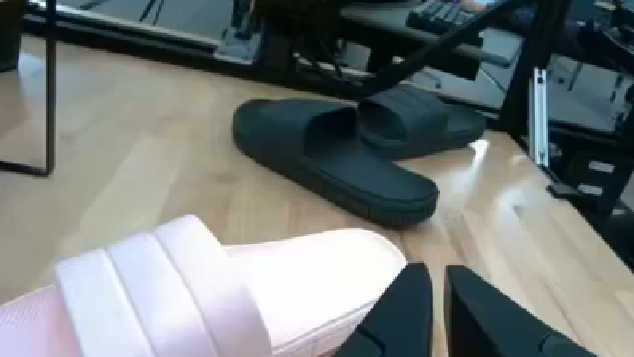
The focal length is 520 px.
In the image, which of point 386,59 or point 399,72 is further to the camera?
point 386,59

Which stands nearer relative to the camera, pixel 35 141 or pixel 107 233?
pixel 107 233

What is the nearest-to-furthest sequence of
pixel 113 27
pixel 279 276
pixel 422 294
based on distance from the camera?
pixel 422 294, pixel 279 276, pixel 113 27

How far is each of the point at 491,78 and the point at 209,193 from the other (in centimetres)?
74.2

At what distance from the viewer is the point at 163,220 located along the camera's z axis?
1.270ft

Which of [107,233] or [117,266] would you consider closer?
[117,266]

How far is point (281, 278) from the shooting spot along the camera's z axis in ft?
1.032

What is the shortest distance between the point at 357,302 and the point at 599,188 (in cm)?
71.3

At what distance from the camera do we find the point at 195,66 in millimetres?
714

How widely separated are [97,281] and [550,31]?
27.82 inches

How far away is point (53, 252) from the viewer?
33.6 centimetres

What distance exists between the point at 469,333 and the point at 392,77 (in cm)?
71.1

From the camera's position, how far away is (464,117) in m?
0.664

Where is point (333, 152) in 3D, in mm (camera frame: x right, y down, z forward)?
(17, -25, 492)

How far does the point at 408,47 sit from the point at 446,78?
117 mm

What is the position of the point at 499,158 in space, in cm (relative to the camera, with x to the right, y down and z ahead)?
(23.9, -2.6, 65.2)

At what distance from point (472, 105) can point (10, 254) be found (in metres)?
0.662

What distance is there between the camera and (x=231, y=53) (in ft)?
2.397

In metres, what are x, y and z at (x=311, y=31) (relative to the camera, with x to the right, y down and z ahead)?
(-0.005, -0.211, 0.754)

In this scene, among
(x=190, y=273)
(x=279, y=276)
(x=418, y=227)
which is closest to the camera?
(x=190, y=273)

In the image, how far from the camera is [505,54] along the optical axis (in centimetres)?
95.0

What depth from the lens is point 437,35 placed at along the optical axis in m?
1.019

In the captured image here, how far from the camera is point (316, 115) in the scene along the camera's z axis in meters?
0.498
